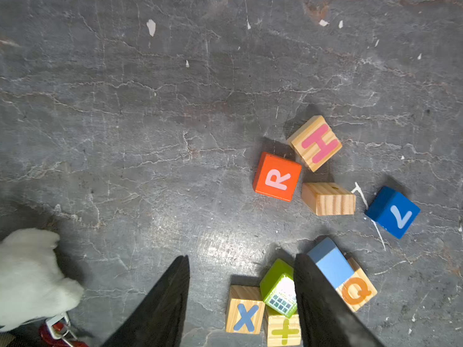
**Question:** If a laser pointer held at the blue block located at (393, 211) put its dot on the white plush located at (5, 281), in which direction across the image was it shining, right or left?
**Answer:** left

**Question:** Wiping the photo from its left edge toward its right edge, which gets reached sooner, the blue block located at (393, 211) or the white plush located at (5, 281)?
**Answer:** the white plush

